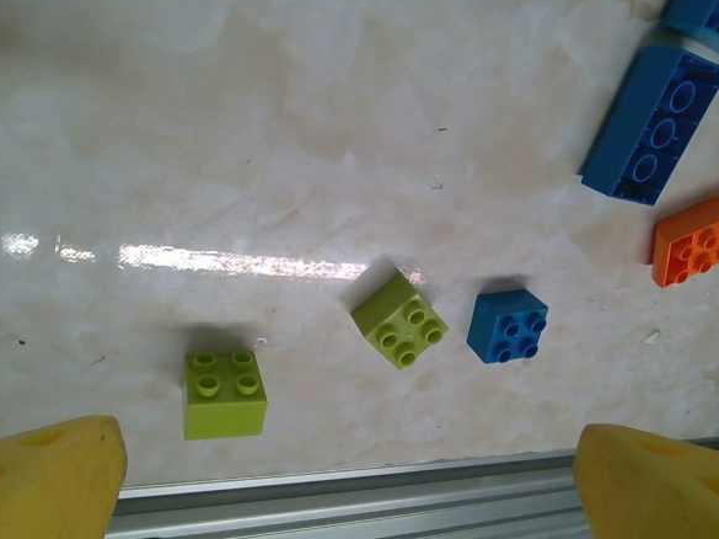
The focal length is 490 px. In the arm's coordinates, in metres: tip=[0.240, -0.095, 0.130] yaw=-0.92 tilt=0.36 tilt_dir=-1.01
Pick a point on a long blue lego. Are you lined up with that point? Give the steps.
Long blue lego: pixel (670, 85)
Going straight down, the gripper lands at: (245, 221)
Offset right in the image ≈ 0.181 m
Offset up in the image ≈ 0.048 m
Image right, in the arm's axes = (cos(yaw), sin(yaw)) = (cos(-0.92), sin(-0.92)) = (0.606, -0.796)
Image up, in the arm's axes = (-sin(yaw), cos(yaw)) = (0.796, 0.606)
Move = offset right × image right + offset up × image up = 0.181 × (0.606, -0.796) + 0.048 × (0.796, 0.606) = (0.148, -0.115) m
Target = tip + move = (0.240, -0.095) + (0.148, -0.115) = (0.388, -0.210) m
Length of the move = √(0.148² + (-0.115)²) = 0.187 m
Lined up (within 0.02 m)? 0.187 ≥ 0.02, so no
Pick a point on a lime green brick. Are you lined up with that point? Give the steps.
Lime green brick: pixel (397, 321)
Going straight down, the gripper lands at: (245, 221)
Offset right in the image ≈ 0.061 m
Offset up in the image ≈ -0.049 m
Image right, in the arm's axes = (cos(yaw), sin(yaw)) = (cos(-0.92), sin(-0.92)) = (0.606, -0.796)
Image up, in the arm's axes = (-sin(yaw), cos(yaw)) = (0.796, 0.606)
Move = offset right × image right + offset up × image up = 0.061 × (0.606, -0.796) + (-0.049) × (0.796, 0.606) = (-0.002, -0.078) m
Target = tip + move = (0.240, -0.095) + (-0.002, -0.078) = (0.238, -0.173) m
Length of the move = √((-0.002)² + (-0.078)²) = 0.078 m
Lined up (within 0.02 m)? 0.078 ≥ 0.02, so no
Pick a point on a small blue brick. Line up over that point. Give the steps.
Small blue brick: pixel (509, 319)
Going straight down, the gripper lands at: (245, 221)
Offset right in the image ≈ 0.122 m
Offset up in the image ≈ -0.061 m
Image right, in the arm's axes = (cos(yaw), sin(yaw)) = (cos(-0.92), sin(-0.92)) = (0.606, -0.796)
Image up, in the arm's axes = (-sin(yaw), cos(yaw)) = (0.796, 0.606)
Move = offset right × image right + offset up × image up = 0.122 × (0.606, -0.796) + (-0.061) × (0.796, 0.606) = (0.025, -0.134) m
Target = tip + move = (0.240, -0.095) + (0.025, -0.134) = (0.265, -0.229) m
Length of the move = √(0.025² + (-0.134)²) = 0.136 m
Lined up already (within 0.02 m)? 0.136 ≥ 0.02, so no
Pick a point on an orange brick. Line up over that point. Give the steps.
Orange brick: pixel (706, 235)
Going straight down, the gripper lands at: (245, 221)
Offset right in the image ≈ 0.239 m
Offset up in the image ≈ -0.030 m
Image right, in the arm's axes = (cos(yaw), sin(yaw)) = (cos(-0.92), sin(-0.92)) = (0.606, -0.796)
Image up, in the arm's axes = (-sin(yaw), cos(yaw)) = (0.796, 0.606)
Move = offset right × image right + offset up × image up = 0.239 × (0.606, -0.796) + (-0.030) × (0.796, 0.606) = (0.121, -0.208) m
Target = tip + move = (0.240, -0.095) + (0.121, -0.208) = (0.361, -0.303) m
Length of the move = √(0.121² + (-0.208)²) = 0.241 m
Lined up already (within 0.02 m)? 0.241 ≥ 0.02, so no
